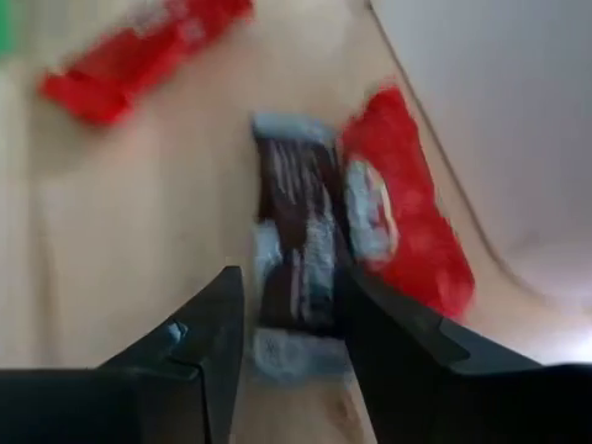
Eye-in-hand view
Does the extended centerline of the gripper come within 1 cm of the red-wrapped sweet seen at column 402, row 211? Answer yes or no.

No

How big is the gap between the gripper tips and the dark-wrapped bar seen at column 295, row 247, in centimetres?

Distance is 1.1 cm.

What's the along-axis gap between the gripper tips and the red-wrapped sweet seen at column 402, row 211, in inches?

Something like 0.6 in.

